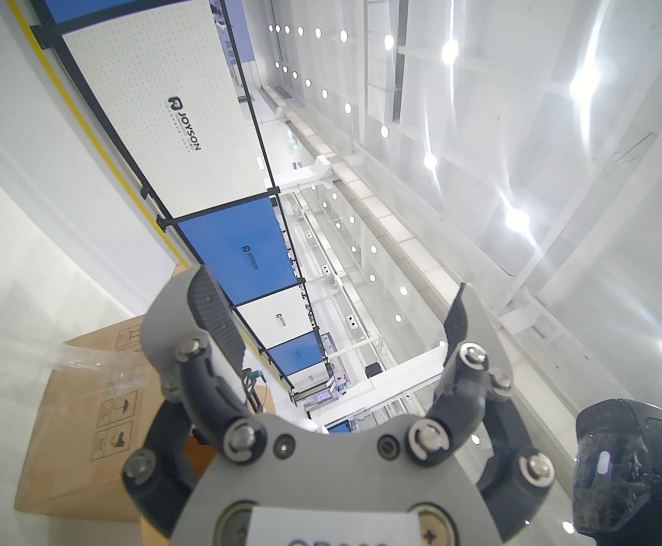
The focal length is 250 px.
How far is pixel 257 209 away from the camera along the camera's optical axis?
2.58 metres

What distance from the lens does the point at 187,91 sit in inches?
68.90

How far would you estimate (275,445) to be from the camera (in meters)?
0.06

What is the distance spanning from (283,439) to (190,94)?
245.4cm

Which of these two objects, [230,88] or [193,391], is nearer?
[193,391]

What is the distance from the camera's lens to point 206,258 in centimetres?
276.0

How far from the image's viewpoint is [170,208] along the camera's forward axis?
2.27 m

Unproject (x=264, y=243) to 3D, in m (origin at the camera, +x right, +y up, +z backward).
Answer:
(-0.866, 0.345, -2.905)

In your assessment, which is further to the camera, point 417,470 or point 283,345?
point 283,345

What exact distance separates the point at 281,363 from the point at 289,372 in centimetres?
51.5

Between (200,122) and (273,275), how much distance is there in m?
1.88

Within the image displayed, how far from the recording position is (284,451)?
60mm

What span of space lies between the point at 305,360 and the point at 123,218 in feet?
13.72

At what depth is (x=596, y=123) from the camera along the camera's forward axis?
2.58m

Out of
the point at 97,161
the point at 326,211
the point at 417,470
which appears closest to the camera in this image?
the point at 417,470

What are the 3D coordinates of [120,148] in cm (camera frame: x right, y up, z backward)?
(-170.8, 97.8, -182.9)

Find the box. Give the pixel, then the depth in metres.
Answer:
(88,413), 0.279 metres

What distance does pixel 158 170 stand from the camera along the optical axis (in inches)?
79.46
